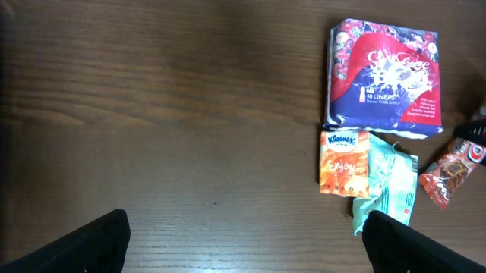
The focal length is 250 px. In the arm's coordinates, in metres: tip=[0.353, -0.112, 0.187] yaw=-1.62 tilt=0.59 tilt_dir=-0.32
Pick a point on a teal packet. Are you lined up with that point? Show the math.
Teal packet: pixel (392, 165)
Going straight down, the gripper lands at: (213, 184)
Error right in the picture ≈ 0.204 m
Error up in the picture ≈ 0.024 m
Picture right, in the arm's axes = (cos(yaw), sin(yaw)) = (cos(-1.62), sin(-1.62)) = (-0.049, -0.999)
Picture up, in the arm's axes = (-sin(yaw), cos(yaw)) = (0.999, -0.049)
Move = error right × picture right + error up × picture up = 0.204 × (-0.049, -0.999) + 0.024 × (0.999, -0.049) = (0.014, -0.205) m
New position = tip + move = (0.353, -0.112) + (0.014, -0.205) = (0.367, -0.317) m
Distance to move = √(0.014² + (-0.205)²) = 0.205 m
Lined up (within 0.02 m)? 0.205 ≥ 0.02, so no
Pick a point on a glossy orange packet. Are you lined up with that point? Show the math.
Glossy orange packet: pixel (345, 144)
Going straight down, the gripper lands at: (213, 184)
Error right in the picture ≈ 0.146 m
Error up in the picture ≈ 0.047 m
Picture right, in the arm's axes = (cos(yaw), sin(yaw)) = (cos(-1.62), sin(-1.62)) = (-0.049, -0.999)
Picture up, in the arm's axes = (-sin(yaw), cos(yaw)) = (0.999, -0.049)
Move = error right × picture right + error up × picture up = 0.146 × (-0.049, -0.999) + 0.047 × (0.999, -0.049) = (0.040, -0.148) m
New position = tip + move = (0.353, -0.112) + (0.040, -0.148) = (0.393, -0.260) m
Distance to move = √(0.040² + (-0.148)²) = 0.153 m
Lined up (within 0.02 m)? 0.153 ≥ 0.02, so no
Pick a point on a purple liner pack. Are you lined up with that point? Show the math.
Purple liner pack: pixel (383, 79)
Going straight down, the gripper lands at: (213, 184)
Error right in the picture ≈ 0.176 m
Error up in the picture ≈ 0.117 m
Picture right, in the arm's axes = (cos(yaw), sin(yaw)) = (cos(-1.62), sin(-1.62)) = (-0.049, -0.999)
Picture up, in the arm's axes = (-sin(yaw), cos(yaw)) = (0.999, -0.049)
Move = error right × picture right + error up × picture up = 0.176 × (-0.049, -0.999) + 0.117 × (0.999, -0.049) = (0.108, -0.182) m
New position = tip + move = (0.353, -0.112) + (0.108, -0.182) = (0.461, -0.294) m
Distance to move = √(0.108² + (-0.182)²) = 0.212 m
Lined up (within 0.02 m)? 0.212 ≥ 0.02, so no
